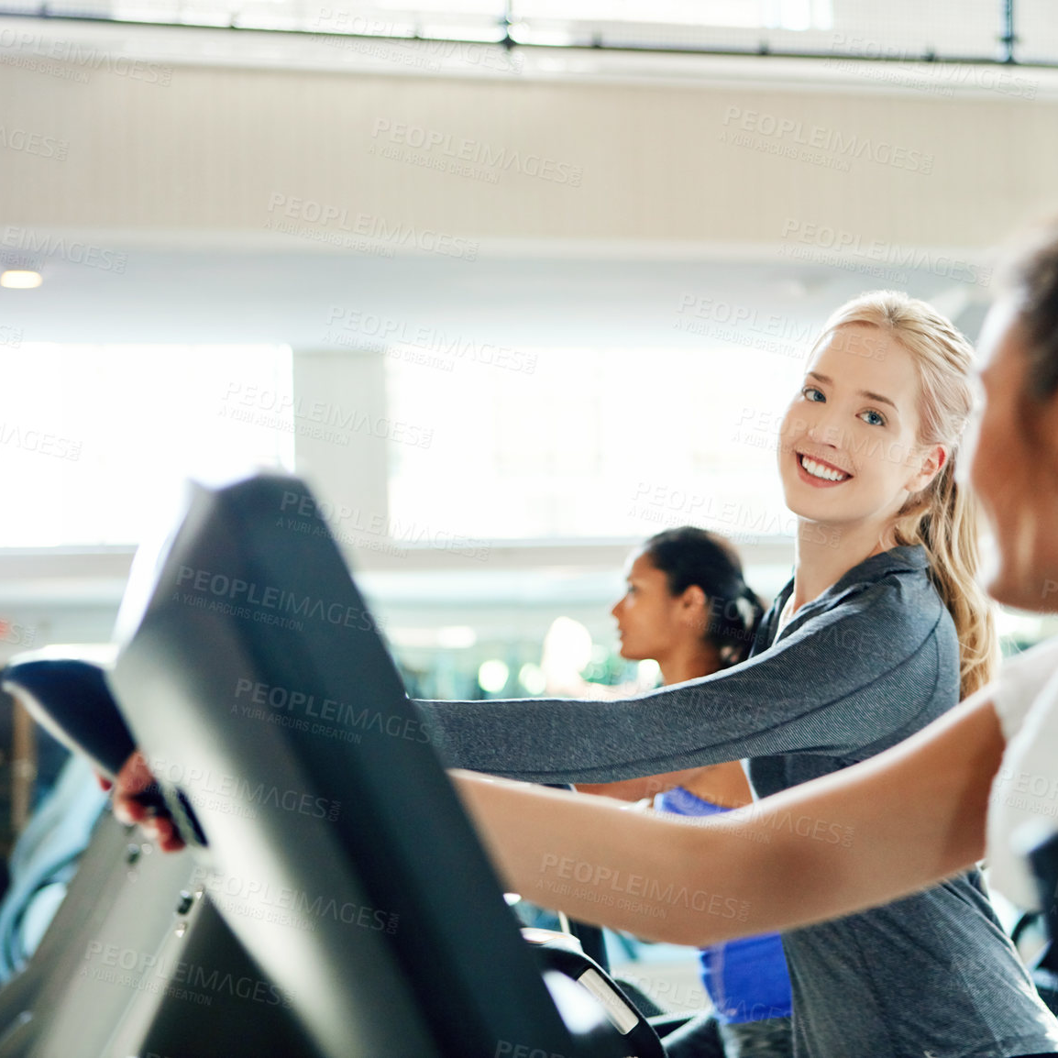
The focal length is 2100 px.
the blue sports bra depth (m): 2.35
